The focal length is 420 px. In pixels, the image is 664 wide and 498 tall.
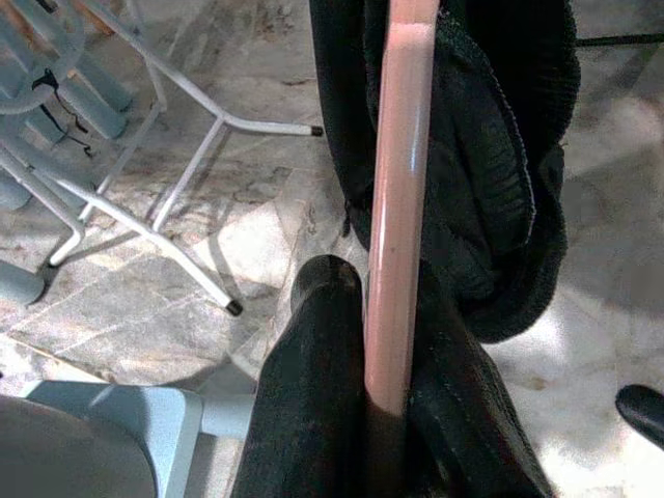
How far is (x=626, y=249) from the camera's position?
781 millimetres

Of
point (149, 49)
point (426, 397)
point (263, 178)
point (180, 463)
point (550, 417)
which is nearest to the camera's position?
point (426, 397)

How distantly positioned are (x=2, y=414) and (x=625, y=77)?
124.3 cm

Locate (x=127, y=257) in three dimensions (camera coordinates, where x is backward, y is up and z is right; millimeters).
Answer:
(-1058, -24, -524)

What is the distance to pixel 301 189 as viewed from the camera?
1010mm

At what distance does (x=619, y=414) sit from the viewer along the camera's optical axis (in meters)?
0.642

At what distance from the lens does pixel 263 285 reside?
91.7 centimetres

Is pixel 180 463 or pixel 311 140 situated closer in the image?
pixel 180 463

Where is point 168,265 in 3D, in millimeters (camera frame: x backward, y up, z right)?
(-1012, -40, -400)

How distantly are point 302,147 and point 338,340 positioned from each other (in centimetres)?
104.5

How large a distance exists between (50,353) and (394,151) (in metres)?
1.177

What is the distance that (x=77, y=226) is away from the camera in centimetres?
92.9

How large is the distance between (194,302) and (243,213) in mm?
241

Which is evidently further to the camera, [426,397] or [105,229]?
[105,229]

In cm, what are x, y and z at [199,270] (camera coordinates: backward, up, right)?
(-89.4, -4.7, -28.7)

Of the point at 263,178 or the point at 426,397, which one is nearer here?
the point at 426,397

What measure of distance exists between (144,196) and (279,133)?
15.96 inches

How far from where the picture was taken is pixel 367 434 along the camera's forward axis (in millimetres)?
60

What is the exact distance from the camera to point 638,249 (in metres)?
0.776

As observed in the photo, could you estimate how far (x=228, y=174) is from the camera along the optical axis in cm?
109.4

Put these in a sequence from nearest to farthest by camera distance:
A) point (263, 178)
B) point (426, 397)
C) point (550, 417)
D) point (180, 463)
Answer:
1. point (426, 397)
2. point (180, 463)
3. point (550, 417)
4. point (263, 178)

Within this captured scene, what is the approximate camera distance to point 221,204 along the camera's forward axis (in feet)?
3.460

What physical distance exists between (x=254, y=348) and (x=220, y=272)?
8.14 inches
